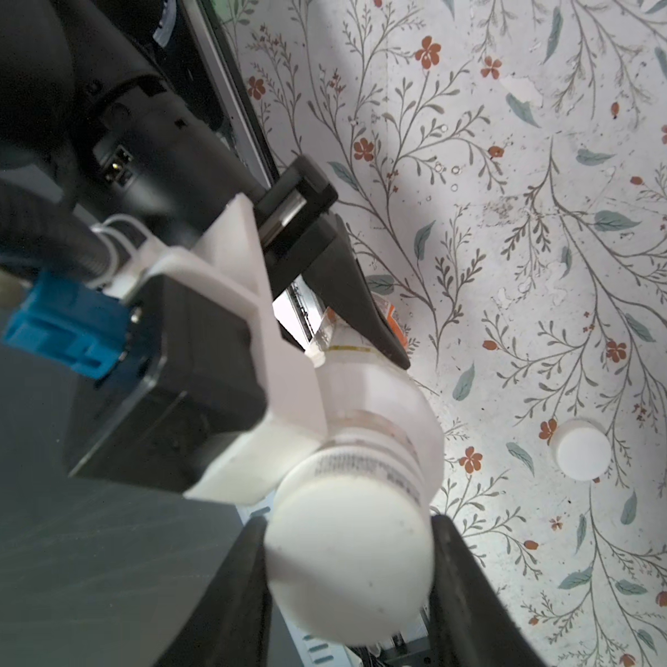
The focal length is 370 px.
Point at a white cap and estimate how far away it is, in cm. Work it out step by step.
Pixel: (581, 450)
Opposite edges: (554, 458), (608, 440)
Span in pixels = √((608 − 554)² + (458 − 440)²) = 57 px
Real span ≈ 4.0 cm
Distance from the camera = focal length × real span / span in pixels = 370 × 4.0 / 57 = 26.0 cm
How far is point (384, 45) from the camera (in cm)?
27.2
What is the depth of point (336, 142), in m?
0.281
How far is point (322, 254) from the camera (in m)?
0.140
